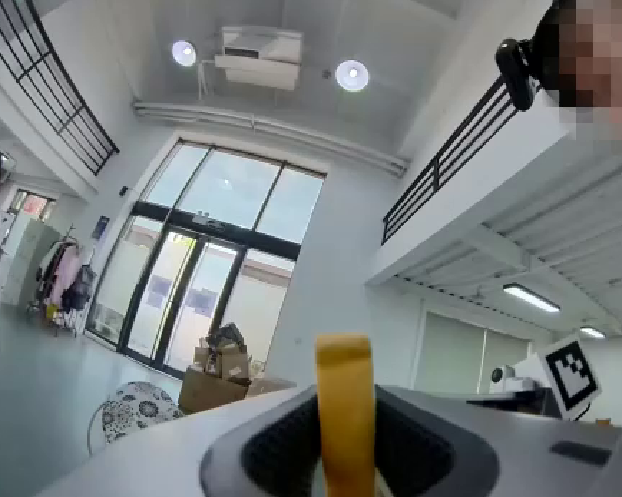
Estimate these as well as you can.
Input: Which of point (384, 312) and point (271, 133) is at the greater distance from the camera?
Output: point (271, 133)
Input: Estimate the camera's range to point (404, 335). I need it in metres. Number only.
Output: 3.09
Input: Kindly provide the distance between point (270, 325) and point (476, 380). I need it in metres. Number only.
Output: 4.01
Input: Kindly provide the distance between point (278, 269) and point (271, 133). I need it in metres. Number only.
Output: 2.72
